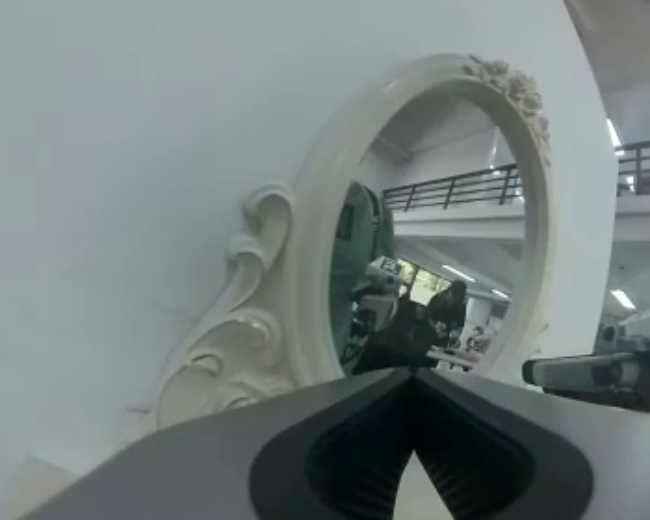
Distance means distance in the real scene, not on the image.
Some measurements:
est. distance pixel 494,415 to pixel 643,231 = 3.054 m
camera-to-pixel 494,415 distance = 0.060 m
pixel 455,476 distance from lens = 0.075 m
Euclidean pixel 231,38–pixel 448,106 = 0.302 m
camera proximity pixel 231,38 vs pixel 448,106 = pixel 231,38
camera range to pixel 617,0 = 1.285 m
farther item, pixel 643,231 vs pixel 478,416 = pixel 643,231
